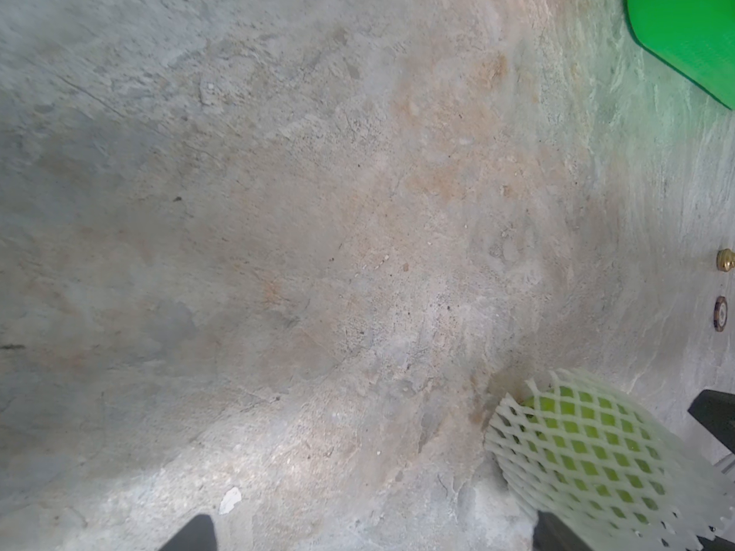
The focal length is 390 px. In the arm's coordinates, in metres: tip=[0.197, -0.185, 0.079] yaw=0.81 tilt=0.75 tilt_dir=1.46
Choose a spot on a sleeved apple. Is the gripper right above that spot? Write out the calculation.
Sleeved apple: at (592, 451)
Spot straight below the gripper: (274, 440)
Error right in the picture ≈ 0.150 m
Error up in the picture ≈ -0.026 m
Picture right, in the arm's axes = (cos(yaw), sin(yaw)) = (cos(0.81), sin(0.81)) = (0.689, 0.724)
Picture up, in the arm's axes = (-sin(yaw), cos(yaw)) = (-0.724, 0.689)
Move = error right * picture right + error up * picture up = 0.150 * (0.689, 0.724) + (-0.026) * (-0.724, 0.689) = (0.122, 0.091) m
Goal = tip + move = (0.197, -0.185) + (0.122, 0.091) = (0.319, -0.094) m
Length of the move = sqrt(0.122^2 + 0.091^2) = 0.152 m
Lined up (within 0.02 m)? 0.152 >= 0.02, so no
